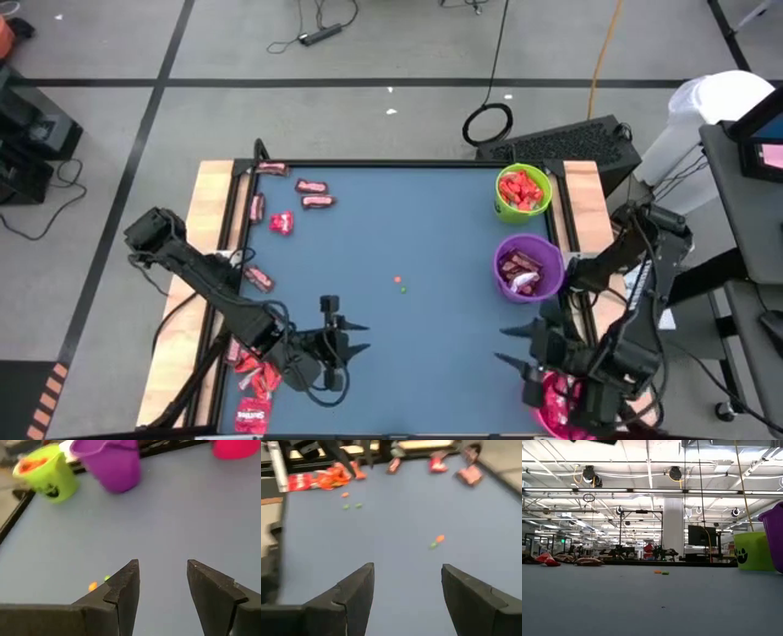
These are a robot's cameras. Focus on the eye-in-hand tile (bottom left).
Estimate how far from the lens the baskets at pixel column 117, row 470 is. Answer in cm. About 40.9 centimetres.
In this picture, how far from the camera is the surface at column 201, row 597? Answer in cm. It's 8.1 centimetres away.
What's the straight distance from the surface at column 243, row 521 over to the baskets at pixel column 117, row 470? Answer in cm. approx 28.6 centimetres
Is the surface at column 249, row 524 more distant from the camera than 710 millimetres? No.
